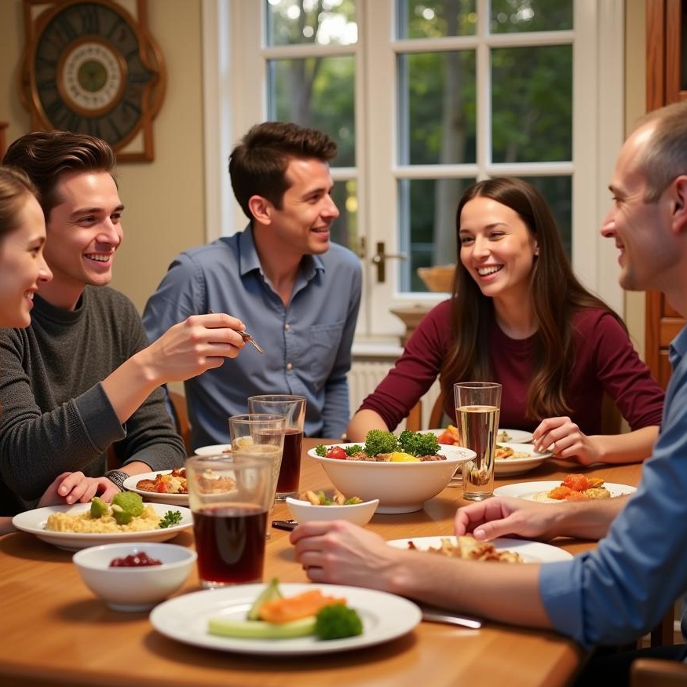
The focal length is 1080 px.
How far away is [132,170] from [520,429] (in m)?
2.45

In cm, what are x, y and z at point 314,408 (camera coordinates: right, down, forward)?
(-8, 19, 305)

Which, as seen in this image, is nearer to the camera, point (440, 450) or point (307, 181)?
point (440, 450)

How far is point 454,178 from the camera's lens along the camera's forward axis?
4166 millimetres

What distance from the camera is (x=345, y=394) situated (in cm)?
319

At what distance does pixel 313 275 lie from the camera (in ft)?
10.1

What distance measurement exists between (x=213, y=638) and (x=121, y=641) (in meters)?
0.12

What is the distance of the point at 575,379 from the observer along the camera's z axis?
8.25ft

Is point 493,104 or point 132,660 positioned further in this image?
point 493,104

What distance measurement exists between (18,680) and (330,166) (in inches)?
137

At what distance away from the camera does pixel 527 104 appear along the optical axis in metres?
4.06

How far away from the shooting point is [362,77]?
13.8 ft

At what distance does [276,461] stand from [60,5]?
135 inches

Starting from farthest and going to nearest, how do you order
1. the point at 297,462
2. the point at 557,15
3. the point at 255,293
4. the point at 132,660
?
1. the point at 557,15
2. the point at 255,293
3. the point at 297,462
4. the point at 132,660

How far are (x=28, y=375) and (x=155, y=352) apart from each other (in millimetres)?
402

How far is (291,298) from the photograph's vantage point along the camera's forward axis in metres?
3.03

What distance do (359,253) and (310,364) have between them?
1334 mm

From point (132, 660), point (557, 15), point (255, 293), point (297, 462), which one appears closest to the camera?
point (132, 660)

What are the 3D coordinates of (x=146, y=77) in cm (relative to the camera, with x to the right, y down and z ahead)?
(-79, -107, 430)

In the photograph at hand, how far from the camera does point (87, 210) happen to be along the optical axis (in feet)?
7.03

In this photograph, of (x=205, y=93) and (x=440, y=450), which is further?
(x=205, y=93)

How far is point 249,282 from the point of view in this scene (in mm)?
3022

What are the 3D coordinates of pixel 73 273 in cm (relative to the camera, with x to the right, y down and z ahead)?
(-54, -14, 213)
